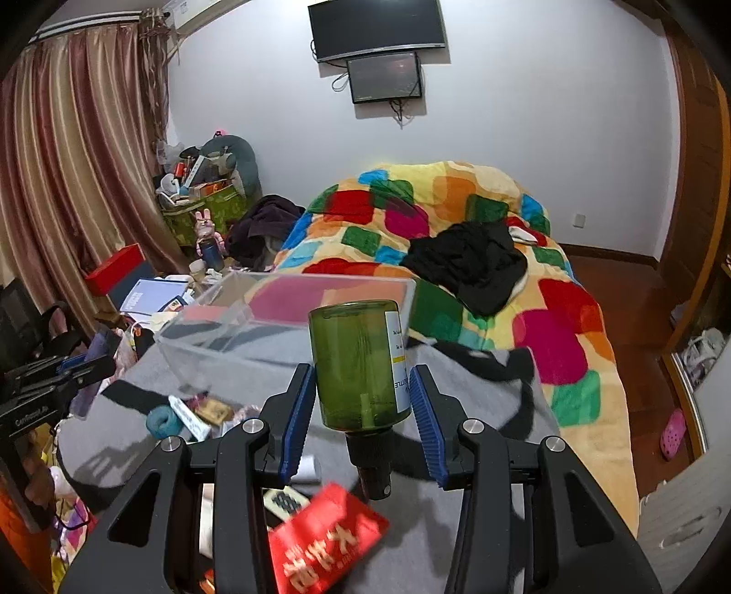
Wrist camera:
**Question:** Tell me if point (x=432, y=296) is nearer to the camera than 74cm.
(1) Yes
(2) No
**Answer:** 1

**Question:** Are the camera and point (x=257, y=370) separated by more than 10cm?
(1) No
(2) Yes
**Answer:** 2

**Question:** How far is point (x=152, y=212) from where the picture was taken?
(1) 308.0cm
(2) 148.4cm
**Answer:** 2

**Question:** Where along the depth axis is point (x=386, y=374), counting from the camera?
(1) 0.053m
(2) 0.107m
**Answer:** 2

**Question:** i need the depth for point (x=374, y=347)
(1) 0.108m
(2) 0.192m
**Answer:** 1

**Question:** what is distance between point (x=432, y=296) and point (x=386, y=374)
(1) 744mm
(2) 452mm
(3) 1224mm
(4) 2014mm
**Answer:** 2

